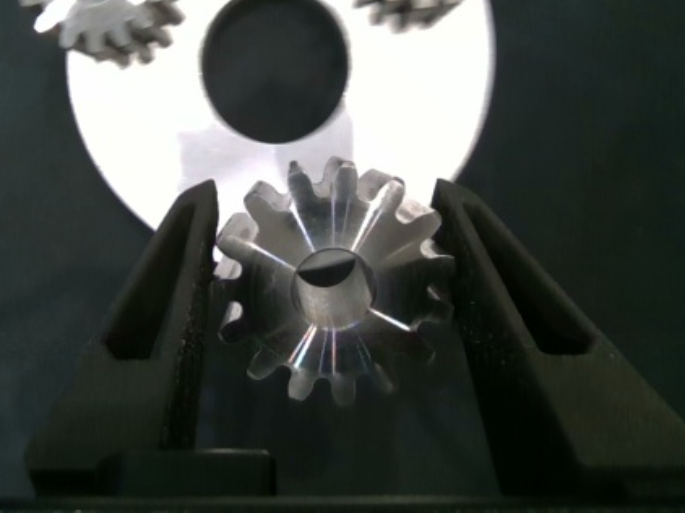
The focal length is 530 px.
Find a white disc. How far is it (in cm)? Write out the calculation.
Location: (403, 125)
Endpoints: (69, 84), (492, 53)
Apparent size = sqrt((492 - 69)**2 + (84 - 53)**2) = 424 px
True size ~ 14.1 cm
Distance = focal length * true size / apparent size = 530 * 14.1 / 424 = 17.6 cm
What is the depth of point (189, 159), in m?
0.181
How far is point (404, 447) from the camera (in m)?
0.200
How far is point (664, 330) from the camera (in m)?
0.188
